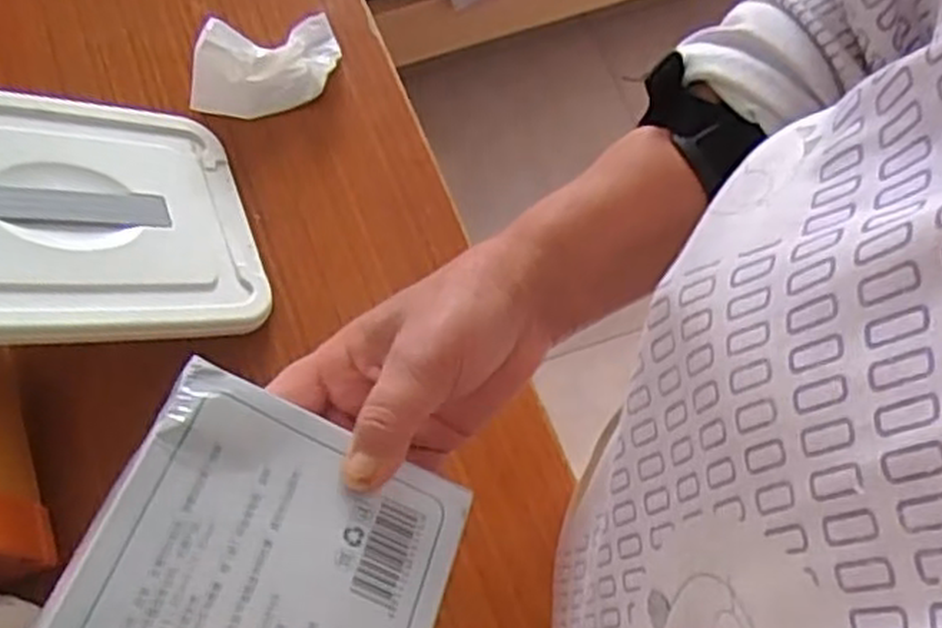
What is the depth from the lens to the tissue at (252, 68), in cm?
64.5
